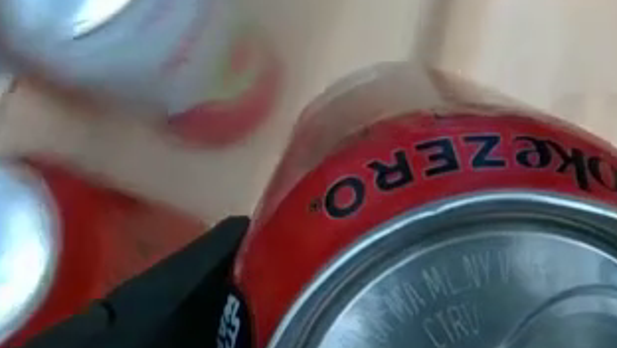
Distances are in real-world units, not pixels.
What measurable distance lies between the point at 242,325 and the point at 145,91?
0.528 ft

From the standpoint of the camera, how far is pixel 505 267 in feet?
0.22

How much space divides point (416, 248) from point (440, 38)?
0.29m

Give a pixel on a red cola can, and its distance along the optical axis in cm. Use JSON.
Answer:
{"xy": [471, 295], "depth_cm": 6.7}

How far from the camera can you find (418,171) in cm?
7.1

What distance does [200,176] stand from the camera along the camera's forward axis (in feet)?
1.00

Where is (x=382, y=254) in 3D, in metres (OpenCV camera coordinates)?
(0.008, 0.008, 0.067)

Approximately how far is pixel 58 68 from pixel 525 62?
230 mm

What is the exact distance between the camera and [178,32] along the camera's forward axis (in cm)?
20.3

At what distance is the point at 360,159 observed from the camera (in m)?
0.08

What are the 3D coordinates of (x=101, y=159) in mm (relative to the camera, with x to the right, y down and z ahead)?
(-99, -8, 328)

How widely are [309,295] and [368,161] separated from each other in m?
0.02

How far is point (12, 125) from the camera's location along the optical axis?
0.35 meters

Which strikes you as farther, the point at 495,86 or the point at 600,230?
the point at 495,86

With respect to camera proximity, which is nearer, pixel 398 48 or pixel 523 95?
pixel 398 48

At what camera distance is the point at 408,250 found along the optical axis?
67mm

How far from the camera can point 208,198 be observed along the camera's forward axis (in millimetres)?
303

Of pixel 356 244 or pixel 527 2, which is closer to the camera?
pixel 356 244
